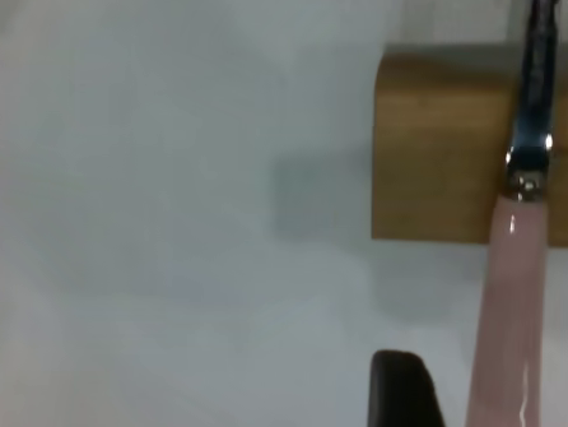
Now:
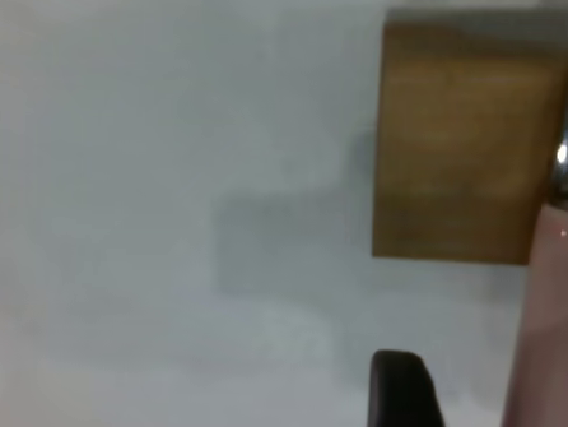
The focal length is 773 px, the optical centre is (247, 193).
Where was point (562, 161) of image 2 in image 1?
[508, 161]
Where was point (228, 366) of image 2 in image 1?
[261, 338]
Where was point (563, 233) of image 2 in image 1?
[511, 217]
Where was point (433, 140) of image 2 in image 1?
[415, 147]
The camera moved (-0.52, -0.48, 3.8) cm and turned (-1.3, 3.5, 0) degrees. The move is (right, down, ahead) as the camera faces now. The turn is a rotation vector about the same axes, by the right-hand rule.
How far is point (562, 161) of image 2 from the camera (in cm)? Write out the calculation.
Same point in image 1: (508, 161)
Lens distortion: small
Corrected for the turn = (508, 161) rotated by (1.3, -3.5, 0) degrees = (457, 144)
Parallax in x = 457 - 562 = -105 px
Pixels from centre = 457 - 247 = 210 px
Depth = (focal length * move right - pixels from centre * move ahead) / parallax = (773 * (-0.52) - 210 * 3.8) / (-105) = (-401.96 - 798) / (-105) = -1199.96 / (-105) = 11.4 cm
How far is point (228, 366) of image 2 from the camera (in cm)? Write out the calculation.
Same point in image 1: (261, 338)
Lens distortion: small
Corrected for the turn = (261, 338) rotated by (1.3, -3.5, 0) degrees = (214, 320)
Parallax in y = 320 - 366 = -46 px
Pixels from centre = 320 - 193 = 127 px
Depth = (focal length * move down - pixels from centre * move ahead) / parallax = (773 * (-0.48) - 127 * 3.8) / (-46) = (-371.04 - 482.6) / (-46) = -853.64 / (-46) = 18.6 cm
